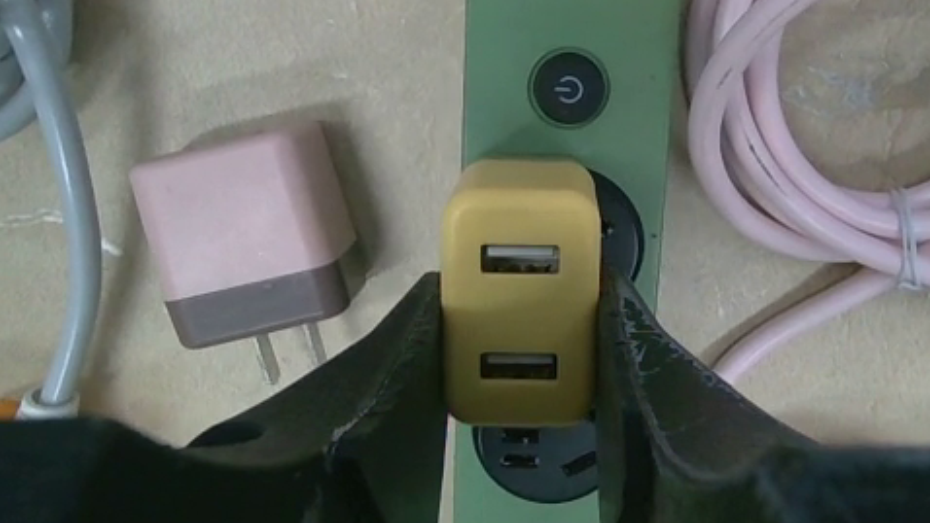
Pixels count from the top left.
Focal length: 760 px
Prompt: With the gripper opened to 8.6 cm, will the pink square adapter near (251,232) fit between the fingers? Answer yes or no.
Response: Yes.

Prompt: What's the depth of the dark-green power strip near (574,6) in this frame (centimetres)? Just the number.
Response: 14.6

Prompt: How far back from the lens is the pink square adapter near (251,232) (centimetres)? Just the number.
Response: 15.5

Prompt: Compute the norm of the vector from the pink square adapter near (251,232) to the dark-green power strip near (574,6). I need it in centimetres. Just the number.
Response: 8.0

